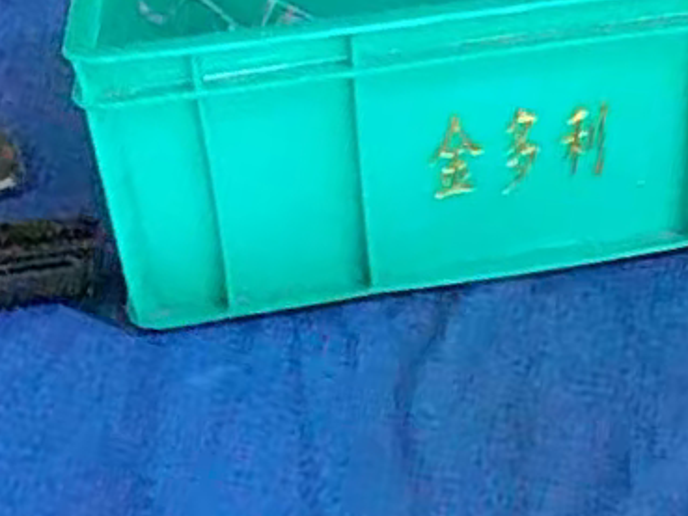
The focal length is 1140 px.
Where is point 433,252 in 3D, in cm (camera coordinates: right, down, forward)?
(4.3, -0.3, 54.5)

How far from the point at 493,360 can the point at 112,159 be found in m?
0.206

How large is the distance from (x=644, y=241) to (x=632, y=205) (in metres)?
0.021

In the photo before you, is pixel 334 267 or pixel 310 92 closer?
pixel 310 92

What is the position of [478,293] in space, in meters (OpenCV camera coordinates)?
(0.065, 0.017, 0.553)

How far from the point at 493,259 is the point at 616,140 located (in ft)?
0.269

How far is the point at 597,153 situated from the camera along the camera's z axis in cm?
53.3

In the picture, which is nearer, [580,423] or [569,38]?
[569,38]

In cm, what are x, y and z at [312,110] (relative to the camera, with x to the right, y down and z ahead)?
(-1.4, -6.5, 50.0)

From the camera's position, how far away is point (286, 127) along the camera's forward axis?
1.654 ft

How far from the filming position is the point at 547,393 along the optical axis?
0.554 meters

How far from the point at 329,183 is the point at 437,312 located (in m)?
0.086

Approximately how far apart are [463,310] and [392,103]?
114mm

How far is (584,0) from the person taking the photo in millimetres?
478

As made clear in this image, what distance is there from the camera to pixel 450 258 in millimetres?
549

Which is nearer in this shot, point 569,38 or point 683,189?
point 569,38

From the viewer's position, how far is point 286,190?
0.523 m

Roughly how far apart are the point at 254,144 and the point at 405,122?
6.8cm

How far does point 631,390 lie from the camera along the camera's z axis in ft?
1.782

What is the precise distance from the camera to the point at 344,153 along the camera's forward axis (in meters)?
0.514

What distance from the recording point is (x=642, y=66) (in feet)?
1.656
